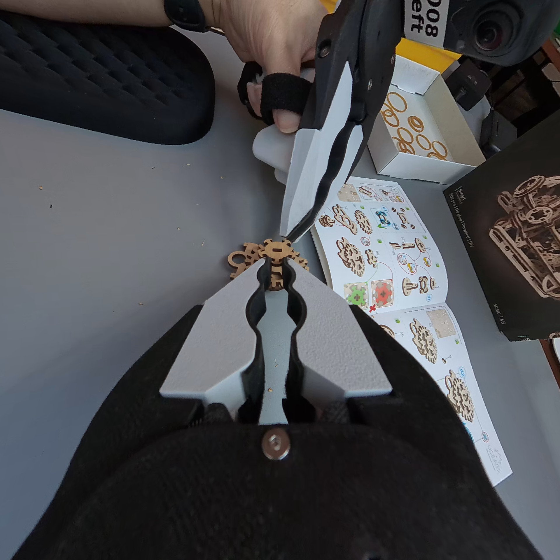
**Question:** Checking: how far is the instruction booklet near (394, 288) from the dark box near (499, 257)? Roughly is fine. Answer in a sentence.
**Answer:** The real-world distance between the instruction booklet near (394, 288) and the dark box near (499, 257) is approximately 0.15 meters.

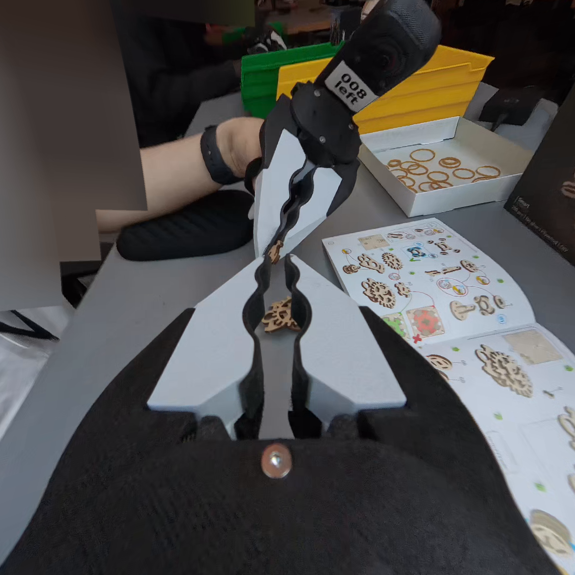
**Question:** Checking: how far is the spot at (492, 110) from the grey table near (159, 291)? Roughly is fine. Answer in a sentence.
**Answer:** The real-world distance between the spot at (492, 110) and the grey table near (159, 291) is approximately 0.61 meters.

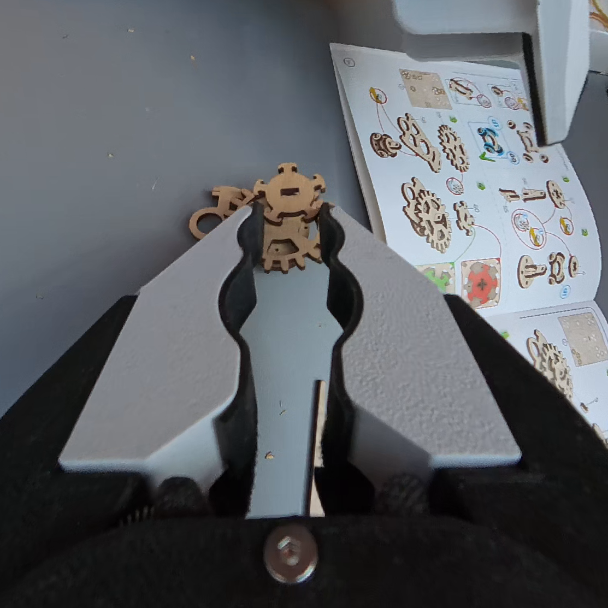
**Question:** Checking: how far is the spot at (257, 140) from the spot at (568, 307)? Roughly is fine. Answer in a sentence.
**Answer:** The real-world distance between the spot at (257, 140) and the spot at (568, 307) is approximately 0.19 meters.

